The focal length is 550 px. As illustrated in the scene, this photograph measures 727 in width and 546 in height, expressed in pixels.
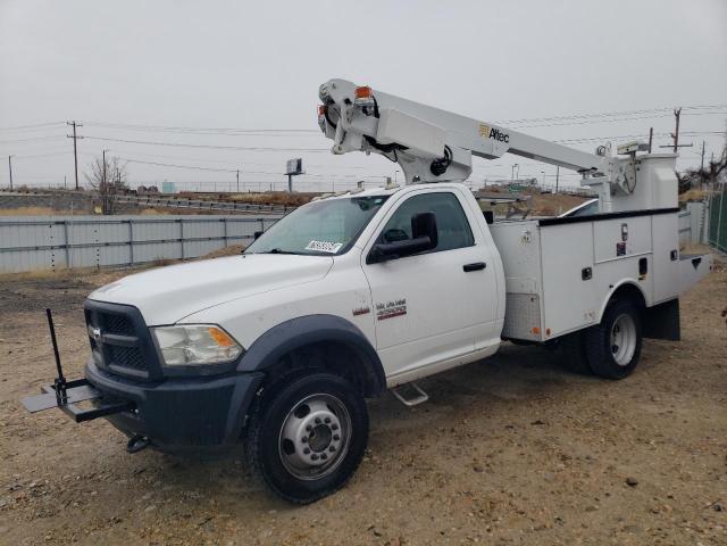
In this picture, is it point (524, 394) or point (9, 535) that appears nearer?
point (9, 535)

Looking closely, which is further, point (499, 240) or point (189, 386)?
point (499, 240)

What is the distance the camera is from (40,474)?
13.3ft

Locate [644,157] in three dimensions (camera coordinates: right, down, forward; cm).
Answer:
(388, -159, 753)

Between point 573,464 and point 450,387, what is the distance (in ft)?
6.32

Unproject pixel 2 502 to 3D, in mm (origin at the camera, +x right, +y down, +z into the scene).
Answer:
(-2422, 1537, 3664)

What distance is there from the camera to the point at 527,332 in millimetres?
4777

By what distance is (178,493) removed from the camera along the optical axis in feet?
12.1

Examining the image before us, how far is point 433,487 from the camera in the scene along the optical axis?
3.58 metres

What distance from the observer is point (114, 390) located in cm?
324

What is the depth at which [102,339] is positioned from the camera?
3.46 meters

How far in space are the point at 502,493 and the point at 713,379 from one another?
3464mm

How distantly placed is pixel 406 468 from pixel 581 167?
521 cm

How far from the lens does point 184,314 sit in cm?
313

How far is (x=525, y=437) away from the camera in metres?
4.30

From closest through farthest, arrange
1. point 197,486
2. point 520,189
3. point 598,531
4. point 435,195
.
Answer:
point 598,531 < point 197,486 < point 435,195 < point 520,189

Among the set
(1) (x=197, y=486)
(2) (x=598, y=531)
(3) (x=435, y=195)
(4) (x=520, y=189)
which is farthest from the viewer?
(4) (x=520, y=189)

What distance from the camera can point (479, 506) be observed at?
3.32 meters

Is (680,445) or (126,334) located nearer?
(126,334)

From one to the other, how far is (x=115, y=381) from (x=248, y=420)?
842 millimetres

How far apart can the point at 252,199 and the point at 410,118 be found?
61.1 m

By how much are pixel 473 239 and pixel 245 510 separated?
2.72 m

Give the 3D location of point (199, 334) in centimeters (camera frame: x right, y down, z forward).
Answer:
(-93, 35, 310)
